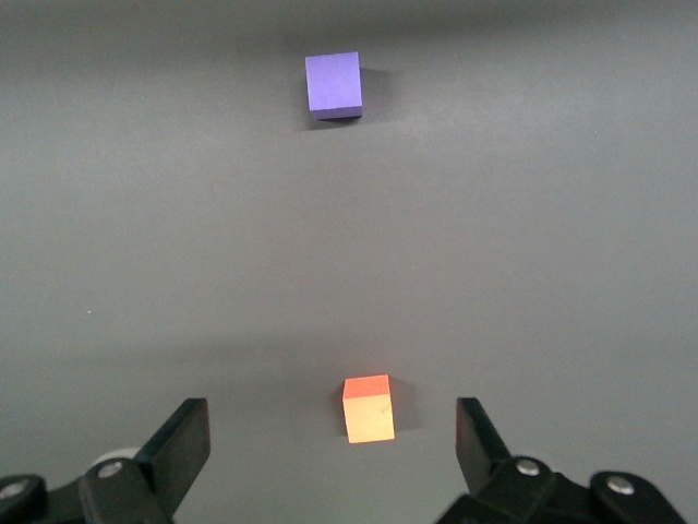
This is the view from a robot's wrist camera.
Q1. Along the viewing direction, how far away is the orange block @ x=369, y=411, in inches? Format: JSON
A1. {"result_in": 21.5}

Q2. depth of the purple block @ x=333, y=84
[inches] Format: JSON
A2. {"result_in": 19.2}

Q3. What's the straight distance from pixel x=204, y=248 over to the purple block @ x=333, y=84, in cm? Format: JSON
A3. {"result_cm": 27.6}

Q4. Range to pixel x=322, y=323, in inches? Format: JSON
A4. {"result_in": 23.2}

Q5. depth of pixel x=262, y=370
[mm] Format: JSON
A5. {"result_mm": 604}

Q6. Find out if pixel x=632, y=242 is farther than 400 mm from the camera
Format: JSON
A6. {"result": true}

